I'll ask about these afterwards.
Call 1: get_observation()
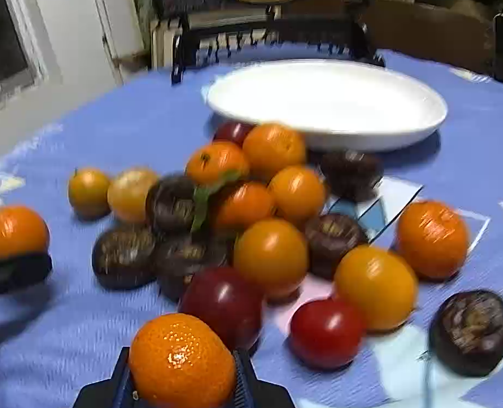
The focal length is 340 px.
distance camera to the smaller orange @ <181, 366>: 8.9 cm.
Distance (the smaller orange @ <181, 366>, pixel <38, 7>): 154.9 cm.
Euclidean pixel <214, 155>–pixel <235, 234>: 6.6 cm.
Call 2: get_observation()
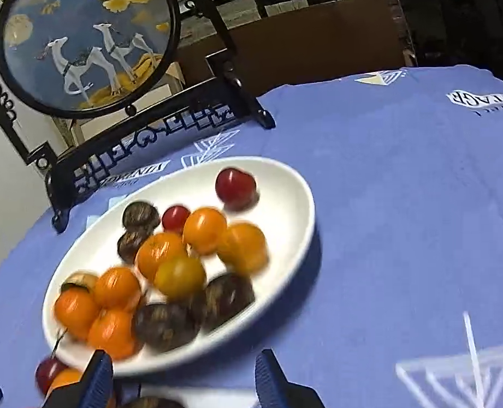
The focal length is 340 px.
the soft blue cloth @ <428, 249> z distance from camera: 22.2 cm.
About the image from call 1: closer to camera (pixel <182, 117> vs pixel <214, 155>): Pixel <214, 155>.
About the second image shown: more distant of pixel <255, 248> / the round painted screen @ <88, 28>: The round painted screen @ <88, 28>.
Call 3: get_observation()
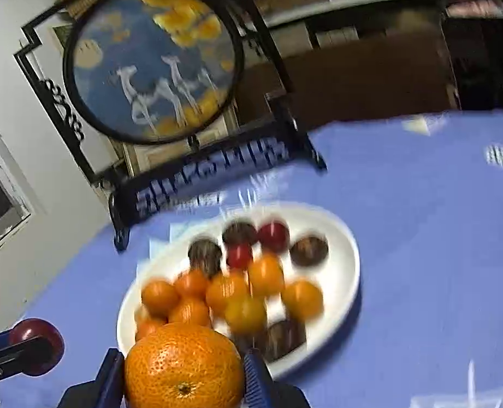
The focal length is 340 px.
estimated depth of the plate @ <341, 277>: 29.8 cm.
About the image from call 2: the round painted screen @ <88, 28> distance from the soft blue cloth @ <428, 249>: 54.2 cm.
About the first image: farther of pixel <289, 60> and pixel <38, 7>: Pixel <38, 7>.
